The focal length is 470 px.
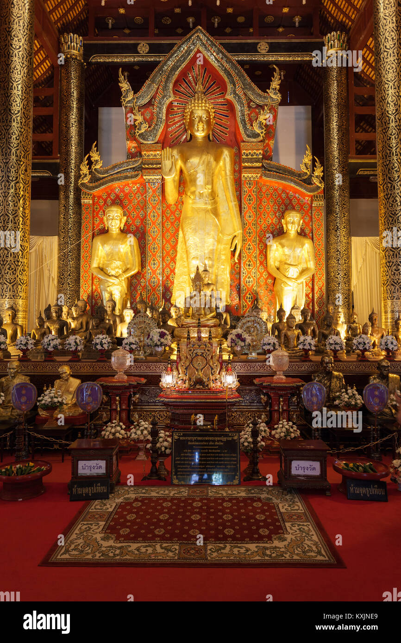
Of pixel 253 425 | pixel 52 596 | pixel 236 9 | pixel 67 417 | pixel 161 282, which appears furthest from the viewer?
pixel 236 9

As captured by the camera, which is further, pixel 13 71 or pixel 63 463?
pixel 13 71

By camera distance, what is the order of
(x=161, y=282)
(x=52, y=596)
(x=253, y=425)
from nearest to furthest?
(x=52, y=596) → (x=253, y=425) → (x=161, y=282)

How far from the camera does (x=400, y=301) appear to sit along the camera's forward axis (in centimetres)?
797

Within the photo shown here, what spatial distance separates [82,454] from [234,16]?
12.7 meters

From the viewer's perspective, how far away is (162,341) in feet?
23.9

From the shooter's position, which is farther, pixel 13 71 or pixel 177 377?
pixel 13 71

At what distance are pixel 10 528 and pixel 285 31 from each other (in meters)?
13.9

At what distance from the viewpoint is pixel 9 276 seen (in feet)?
26.3

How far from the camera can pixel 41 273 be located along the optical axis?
13328 mm

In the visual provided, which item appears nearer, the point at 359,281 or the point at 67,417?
the point at 67,417

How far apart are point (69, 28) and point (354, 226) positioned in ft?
30.6

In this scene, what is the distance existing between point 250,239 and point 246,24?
23.0 ft

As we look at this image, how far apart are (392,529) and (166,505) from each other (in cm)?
176

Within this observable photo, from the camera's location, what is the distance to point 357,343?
7.13 m

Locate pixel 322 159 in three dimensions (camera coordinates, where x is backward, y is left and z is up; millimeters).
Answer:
(-14352, -3716, 4910)

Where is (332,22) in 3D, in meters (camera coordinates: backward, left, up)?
(-12.02, -3.36, 7.60)

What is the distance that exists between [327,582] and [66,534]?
1.80 metres

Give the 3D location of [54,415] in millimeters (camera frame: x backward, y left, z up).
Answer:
(-5676, 1747, -1131)

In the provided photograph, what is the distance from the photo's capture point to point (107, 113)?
44.3ft

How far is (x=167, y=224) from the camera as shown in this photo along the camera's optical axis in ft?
34.1

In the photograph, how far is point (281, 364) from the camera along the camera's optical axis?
20.1 feet

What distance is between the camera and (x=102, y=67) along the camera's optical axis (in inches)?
526
